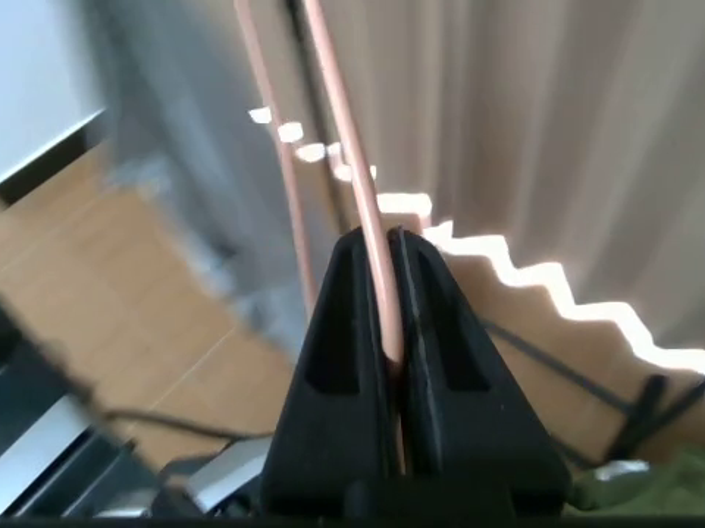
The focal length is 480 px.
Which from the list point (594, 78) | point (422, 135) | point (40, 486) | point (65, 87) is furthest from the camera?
point (65, 87)

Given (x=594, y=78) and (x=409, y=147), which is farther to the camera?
(x=409, y=147)

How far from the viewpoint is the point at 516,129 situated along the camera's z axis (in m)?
0.948

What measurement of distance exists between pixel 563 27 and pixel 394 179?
642 millimetres

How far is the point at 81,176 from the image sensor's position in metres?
1.712

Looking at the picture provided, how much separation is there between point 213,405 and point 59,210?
972mm

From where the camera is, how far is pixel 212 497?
81.4 cm

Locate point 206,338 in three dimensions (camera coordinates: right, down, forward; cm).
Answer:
(-39.4, 20.0, 129.5)

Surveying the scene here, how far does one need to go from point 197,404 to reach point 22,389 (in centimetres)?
77.5

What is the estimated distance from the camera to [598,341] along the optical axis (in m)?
1.128

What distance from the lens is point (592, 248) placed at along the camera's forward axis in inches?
43.24

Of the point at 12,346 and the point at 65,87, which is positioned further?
the point at 65,87

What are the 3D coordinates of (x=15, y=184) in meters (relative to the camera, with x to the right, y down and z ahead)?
(-1.240, -0.295, 1.742)

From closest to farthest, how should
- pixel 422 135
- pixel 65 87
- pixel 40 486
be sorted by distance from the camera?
pixel 40 486
pixel 422 135
pixel 65 87

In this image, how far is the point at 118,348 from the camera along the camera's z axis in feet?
4.370

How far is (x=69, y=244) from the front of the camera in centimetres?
156.3

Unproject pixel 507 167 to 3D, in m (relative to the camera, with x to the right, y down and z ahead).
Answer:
(0.337, -0.209, 1.043)

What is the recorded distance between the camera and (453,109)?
1.013 metres

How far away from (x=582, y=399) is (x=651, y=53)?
2.365ft

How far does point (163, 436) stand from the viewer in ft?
3.835

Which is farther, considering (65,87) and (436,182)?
(65,87)

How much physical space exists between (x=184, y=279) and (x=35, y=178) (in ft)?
2.739

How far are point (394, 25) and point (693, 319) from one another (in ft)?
2.955
